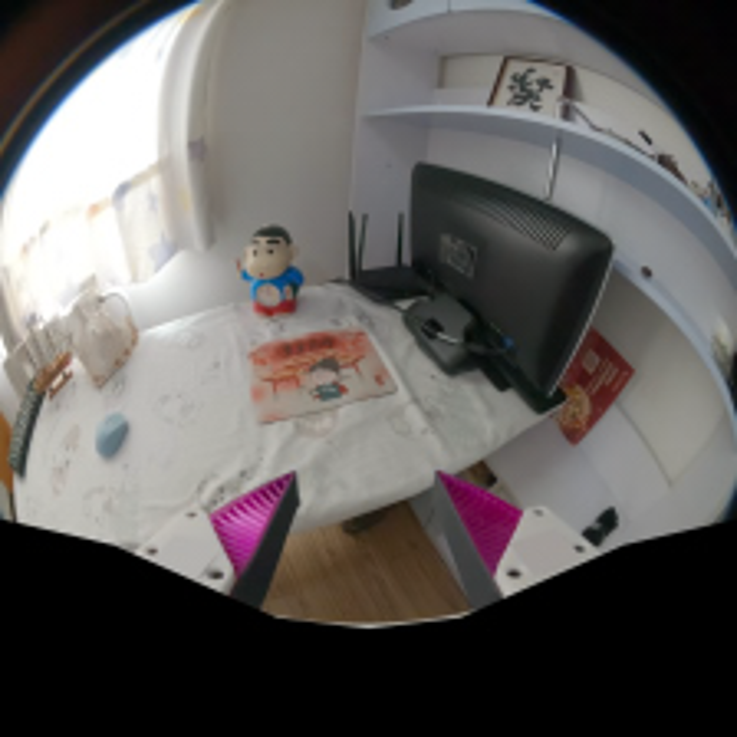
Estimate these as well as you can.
Sweeping a vertical line from the image's left edge toward its right, would it reach the black monitor at (501, 258) before the cartoon figurine at (278, 271)?
[A] no
[B] yes
[A]
Reading the image from its right edge, does the black monitor at (501, 258) come later than the magazine at (324, 370)?
[A] yes
[B] no
[B]
If a line-scan sensor read this frame column by column starting from the right edge, which would it capture first, the magazine at (324, 370) or the red booklet at (593, 389)?
[A] the magazine
[B] the red booklet
[B]
To bring the red booklet at (593, 389) horizontally closer to the cartoon figurine at (278, 271), is moving it leftward in the image the wrong way?
[A] no
[B] yes
[A]
